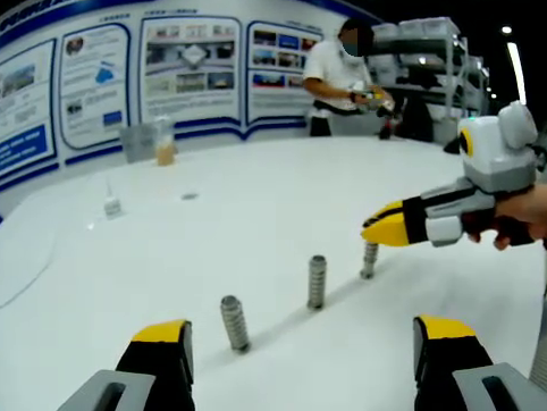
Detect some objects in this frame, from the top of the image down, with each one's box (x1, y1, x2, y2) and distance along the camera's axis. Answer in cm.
metal storage shelf: [369, 33, 487, 117], 191.3 cm
small white bottle: [103, 179, 123, 219], 35.7 cm
metal spring: [360, 242, 379, 279], 24.9 cm
metal spring: [308, 255, 327, 310], 19.4 cm
metal spring: [221, 295, 250, 352], 14.8 cm

